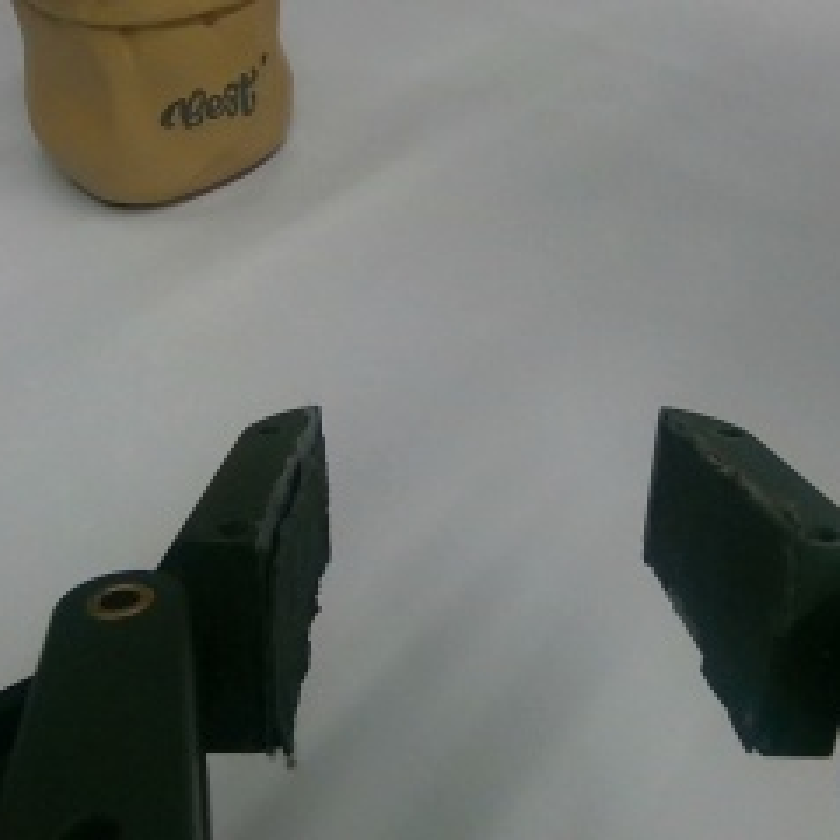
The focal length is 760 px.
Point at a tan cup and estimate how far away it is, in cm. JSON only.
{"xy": [159, 75], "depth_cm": 21.6}
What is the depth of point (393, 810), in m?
0.158
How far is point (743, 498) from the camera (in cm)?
8.1
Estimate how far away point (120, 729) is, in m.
0.054
